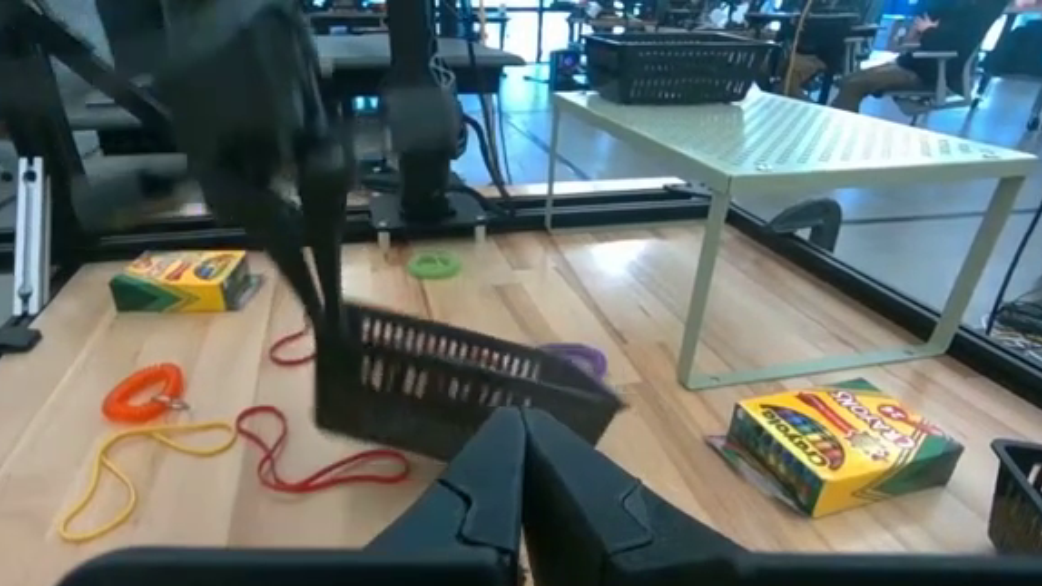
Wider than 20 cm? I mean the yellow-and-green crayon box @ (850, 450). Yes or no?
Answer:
no
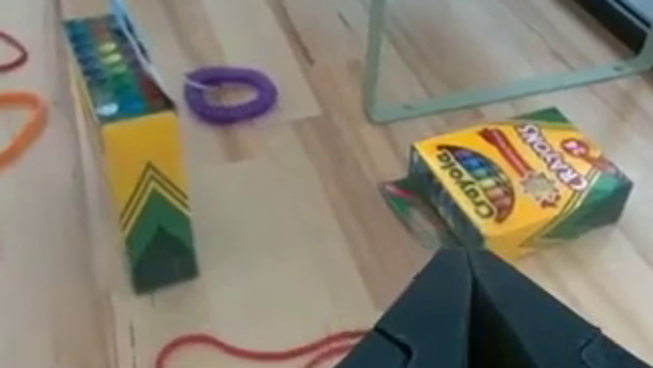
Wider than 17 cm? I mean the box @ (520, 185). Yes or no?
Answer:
no
